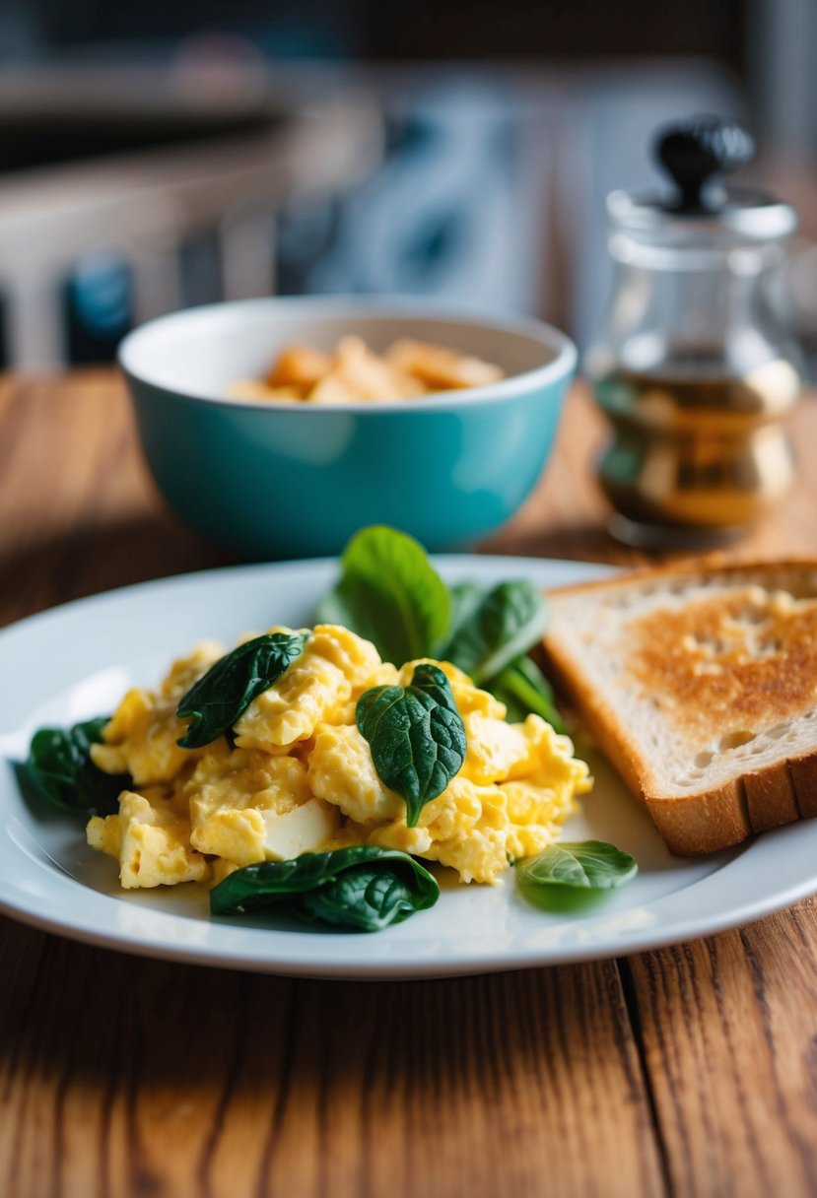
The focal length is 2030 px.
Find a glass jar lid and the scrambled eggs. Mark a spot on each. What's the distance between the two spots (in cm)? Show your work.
Glass jar lid: at (704, 188), depth ≈ 68.4 cm
Scrambled eggs: at (321, 775), depth ≈ 50.0 cm
Difference in the image plane ≈ 21.8 cm
Depth difference = 68.4 - 50.0 = 18.4 cm
Straight-line distance = sqrt(difference in the image plane^2 + depth difference^2) = sqrt(21.8^2 + 18.4^2) = 28.5 cm
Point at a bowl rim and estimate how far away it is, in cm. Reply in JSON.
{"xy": [368, 312], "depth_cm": 75.7}
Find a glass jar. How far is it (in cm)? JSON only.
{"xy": [694, 360], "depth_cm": 69.8}
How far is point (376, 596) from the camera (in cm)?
59.7
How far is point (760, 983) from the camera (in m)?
0.491
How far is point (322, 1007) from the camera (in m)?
0.484
